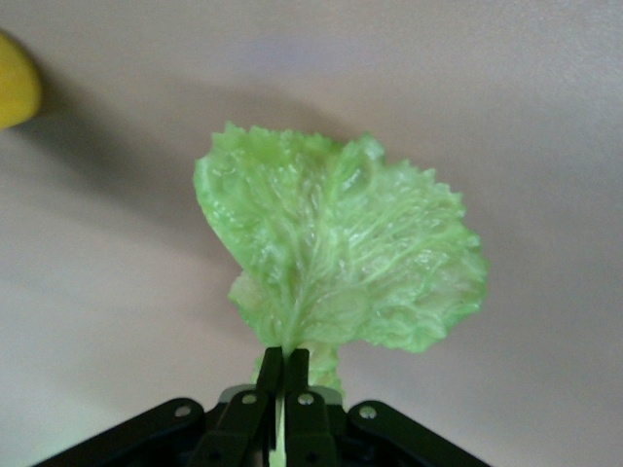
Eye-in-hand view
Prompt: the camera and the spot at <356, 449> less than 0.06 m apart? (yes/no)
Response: no

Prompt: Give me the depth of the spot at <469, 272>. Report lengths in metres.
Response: 0.160 m

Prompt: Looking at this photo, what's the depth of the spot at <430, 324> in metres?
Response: 0.162 m

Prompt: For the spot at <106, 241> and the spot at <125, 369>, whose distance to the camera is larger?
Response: the spot at <125, 369>

